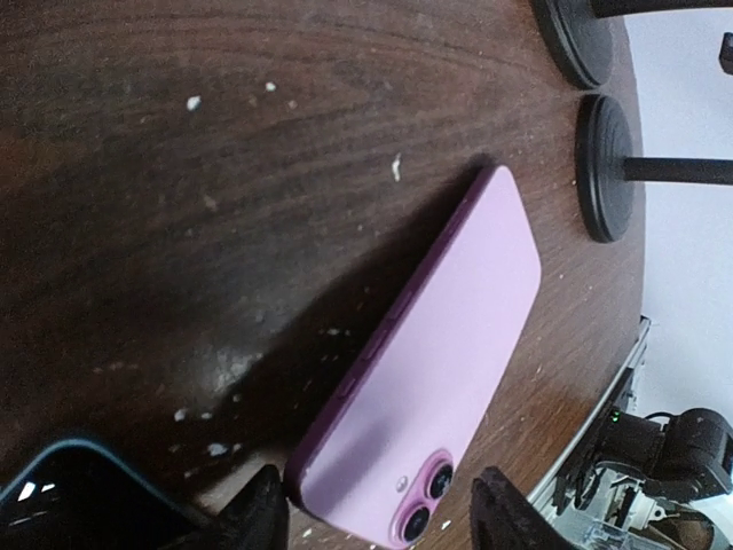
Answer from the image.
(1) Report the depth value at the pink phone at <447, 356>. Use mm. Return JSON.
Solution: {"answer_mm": 124}
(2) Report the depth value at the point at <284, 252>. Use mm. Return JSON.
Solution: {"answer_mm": 101}
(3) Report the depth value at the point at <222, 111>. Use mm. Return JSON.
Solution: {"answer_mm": 84}
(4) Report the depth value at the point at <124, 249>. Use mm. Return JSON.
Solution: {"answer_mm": 75}
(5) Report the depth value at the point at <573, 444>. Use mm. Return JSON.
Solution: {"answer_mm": 301}
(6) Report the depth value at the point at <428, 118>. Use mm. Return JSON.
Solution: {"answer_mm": 128}
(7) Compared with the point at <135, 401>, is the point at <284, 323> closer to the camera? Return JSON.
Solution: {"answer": false}
